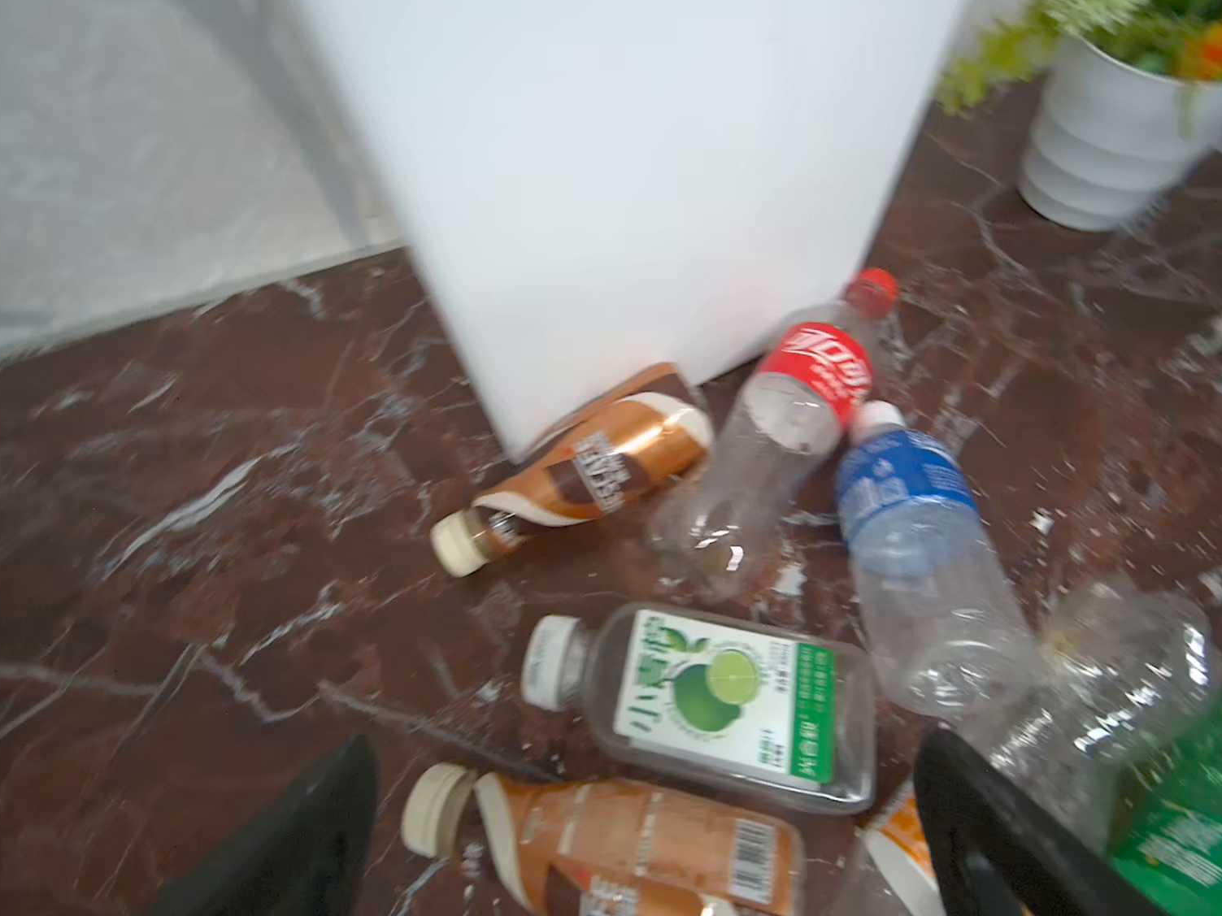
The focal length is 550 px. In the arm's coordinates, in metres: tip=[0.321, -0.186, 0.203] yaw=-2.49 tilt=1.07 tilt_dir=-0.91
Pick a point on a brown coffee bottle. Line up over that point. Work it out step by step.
Brown coffee bottle: at (632, 853)
Spot straight below the gripper: (651, 815)
Offset right in the picture ≈ -0.007 m
Offset up in the picture ≈ -0.011 m
Picture right, in the arm's axes = (cos(yaw), sin(yaw)) = (cos(-2.49), sin(-2.49)) = (-0.795, -0.606)
Picture up, in the arm's axes = (-sin(yaw), cos(yaw)) = (0.606, -0.795)
Move = offset right · picture right + offset up · picture up = -0.007 · (-0.795, -0.606) + (-0.011) · (0.606, -0.795) = (-0.001, 0.013) m
Target = tip + move = (0.321, -0.186) + (-0.001, 0.013) = (0.320, -0.173) m
Length of the move = √((-0.001)² + 0.013²) = 0.013 m
Lined up to begin with (within 0.02 m)? 0.013 < 0.02, so yes
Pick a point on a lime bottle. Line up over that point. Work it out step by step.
Lime bottle: at (723, 709)
Spot straight below the gripper: (651, 815)
Offset right in the picture ≈ 0.032 m
Offset up in the picture ≈ 0.037 m
Picture right, in the arm's axes = (cos(yaw), sin(yaw)) = (cos(-2.49), sin(-2.49)) = (-0.795, -0.606)
Picture up, in the arm's axes = (-sin(yaw), cos(yaw)) = (0.606, -0.795)
Move = offset right · picture right + offset up · picture up = 0.032 · (-0.795, -0.606) + 0.037 · (0.606, -0.795) = (-0.003, -0.049) m
Target = tip + move = (0.321, -0.186) + (-0.003, -0.049) = (0.318, -0.235) m
Length of the move = √((-0.003)² + (-0.049)²) = 0.049 m
Lined up to begin with (within 0.02 m)? 0.049 ≥ 0.02, so no
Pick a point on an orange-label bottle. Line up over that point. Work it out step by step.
Orange-label bottle: at (898, 845)
Spot straight below the gripper: (651, 815)
Offset right in the picture ≈ 0.098 m
Offset up in the picture ≈ -0.010 m
Picture right, in the arm's axes = (cos(yaw), sin(yaw)) = (cos(-2.49), sin(-2.49)) = (-0.795, -0.606)
Picture up, in the arm's axes = (-sin(yaw), cos(yaw)) = (0.606, -0.795)
Move = offset right · picture right + offset up · picture up = 0.098 · (-0.795, -0.606) + (-0.010) · (0.606, -0.795) = (-0.084, -0.051) m
Target = tip + move = (0.321, -0.186) + (-0.084, -0.051) = (0.237, -0.237) m
Length of the move = √((-0.084)² + (-0.051)²) = 0.098 m
Lined up to begin with (within 0.02 m)? 0.098 ≥ 0.02, so no
